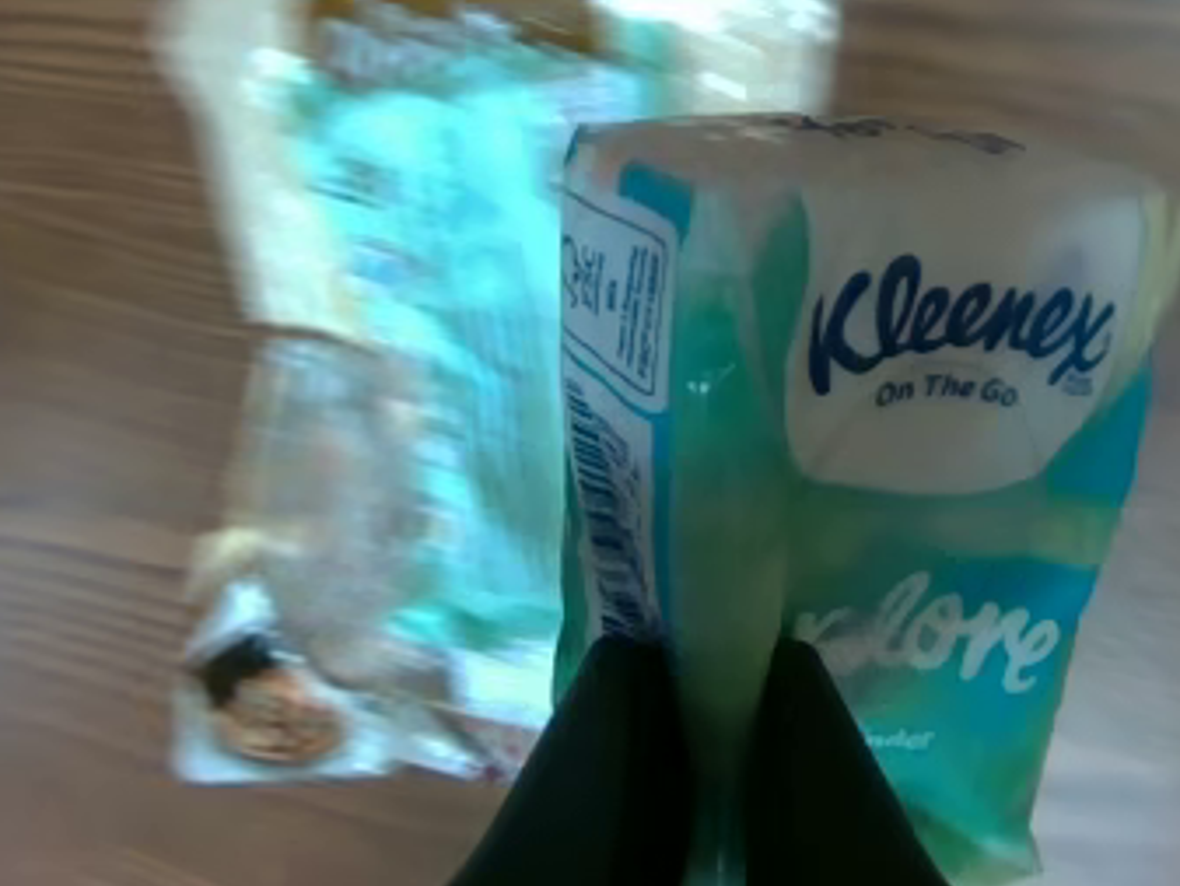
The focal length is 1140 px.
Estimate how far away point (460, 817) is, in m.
0.319
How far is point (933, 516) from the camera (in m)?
0.093
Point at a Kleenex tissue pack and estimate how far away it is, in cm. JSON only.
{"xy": [873, 292], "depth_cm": 8.2}
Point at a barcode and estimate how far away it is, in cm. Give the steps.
Location: (607, 478)
Opposite edges: (600, 418), (626, 633)
Apparent size = √((626 - 600)² + (633 - 418)²) = 217 px
Actual size ≈ 1.8 cm
Depth = focal length × actual size / apparent size = 1140 × 1.8 / 217 = 9.5 cm
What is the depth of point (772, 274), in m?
0.076
